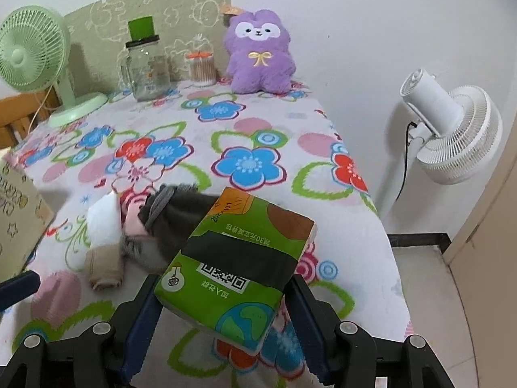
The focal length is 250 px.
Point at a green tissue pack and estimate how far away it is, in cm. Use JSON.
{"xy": [238, 262], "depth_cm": 10.8}
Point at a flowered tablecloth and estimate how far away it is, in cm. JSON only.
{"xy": [250, 165], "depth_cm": 26.5}
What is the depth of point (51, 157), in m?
0.351
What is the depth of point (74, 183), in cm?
28.0
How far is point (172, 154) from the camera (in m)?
0.297
